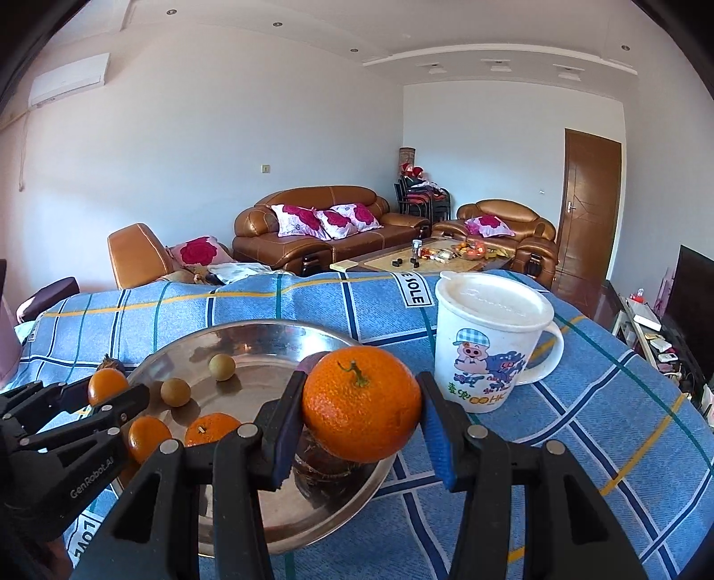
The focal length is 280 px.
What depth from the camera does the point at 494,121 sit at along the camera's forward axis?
296.4 cm

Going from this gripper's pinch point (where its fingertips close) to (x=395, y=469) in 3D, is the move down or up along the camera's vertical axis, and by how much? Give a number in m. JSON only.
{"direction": "down", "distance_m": 0.073}

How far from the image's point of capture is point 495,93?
108.13 inches

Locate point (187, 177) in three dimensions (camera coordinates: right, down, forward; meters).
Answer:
(-1.542, -1.163, 1.894)

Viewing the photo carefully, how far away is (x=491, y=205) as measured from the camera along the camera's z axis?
3.191 metres

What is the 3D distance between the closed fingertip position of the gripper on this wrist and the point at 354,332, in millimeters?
159

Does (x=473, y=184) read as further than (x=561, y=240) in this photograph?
Yes

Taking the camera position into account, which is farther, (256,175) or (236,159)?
(256,175)

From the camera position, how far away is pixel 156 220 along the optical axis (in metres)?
1.805

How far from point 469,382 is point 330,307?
0.165 meters

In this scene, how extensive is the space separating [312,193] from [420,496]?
3012 mm

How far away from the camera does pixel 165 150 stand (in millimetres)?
1629

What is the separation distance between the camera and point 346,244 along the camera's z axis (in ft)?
7.739

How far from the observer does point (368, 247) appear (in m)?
2.542

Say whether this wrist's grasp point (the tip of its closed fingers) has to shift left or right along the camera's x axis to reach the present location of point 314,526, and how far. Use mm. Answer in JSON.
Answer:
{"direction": "left", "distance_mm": 23}

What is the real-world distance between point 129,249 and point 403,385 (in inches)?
56.69

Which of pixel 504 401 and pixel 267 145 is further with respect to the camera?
pixel 267 145

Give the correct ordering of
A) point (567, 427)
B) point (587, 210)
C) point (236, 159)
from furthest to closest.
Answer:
point (587, 210) → point (236, 159) → point (567, 427)

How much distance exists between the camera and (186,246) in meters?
1.665

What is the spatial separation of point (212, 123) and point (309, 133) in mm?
1185

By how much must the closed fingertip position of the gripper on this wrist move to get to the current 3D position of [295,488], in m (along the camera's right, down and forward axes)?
(-0.044, 0.085, 0.021)

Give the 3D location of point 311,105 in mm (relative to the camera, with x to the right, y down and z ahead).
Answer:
(-576, -2374, 2558)

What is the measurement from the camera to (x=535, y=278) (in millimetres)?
2518

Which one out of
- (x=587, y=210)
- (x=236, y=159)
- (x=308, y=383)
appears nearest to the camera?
(x=308, y=383)

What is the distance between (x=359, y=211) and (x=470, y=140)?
87.22 inches

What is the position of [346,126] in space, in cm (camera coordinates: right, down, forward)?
(-18.5, -236.5, 303.3)

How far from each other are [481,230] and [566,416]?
3.167 m
